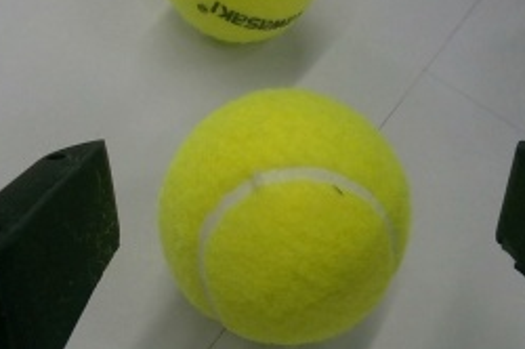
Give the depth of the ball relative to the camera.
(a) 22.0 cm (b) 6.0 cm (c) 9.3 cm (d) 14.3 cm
c
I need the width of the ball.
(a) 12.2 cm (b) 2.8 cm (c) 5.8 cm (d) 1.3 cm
c
